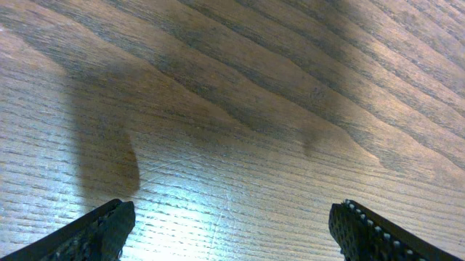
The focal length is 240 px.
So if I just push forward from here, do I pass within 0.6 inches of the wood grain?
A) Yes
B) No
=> B)
